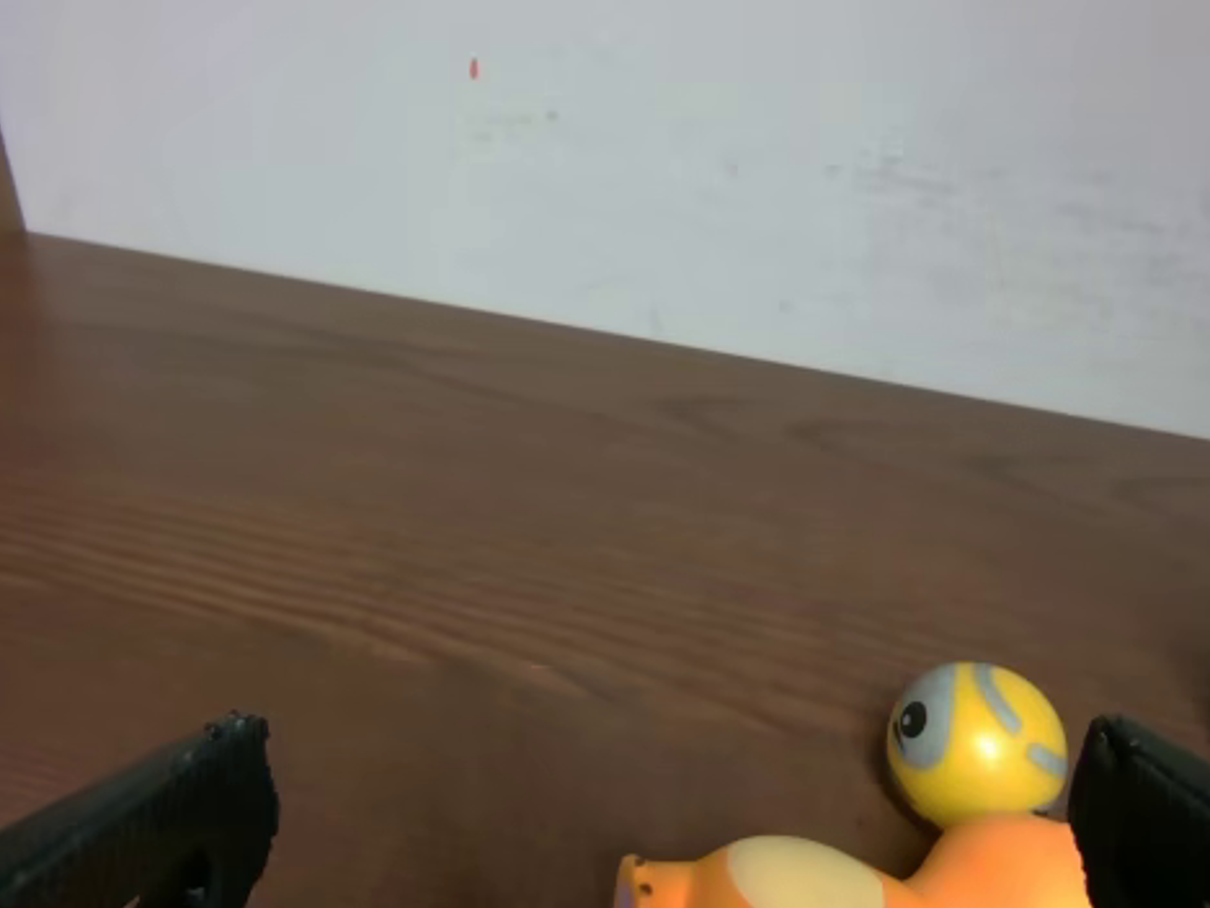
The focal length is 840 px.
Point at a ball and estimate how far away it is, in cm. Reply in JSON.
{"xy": [973, 733], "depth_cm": 26.4}
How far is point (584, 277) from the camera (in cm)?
60.7
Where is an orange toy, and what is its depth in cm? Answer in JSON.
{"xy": [1002, 878], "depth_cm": 21.3}
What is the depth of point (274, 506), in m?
0.401
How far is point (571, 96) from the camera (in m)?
0.545
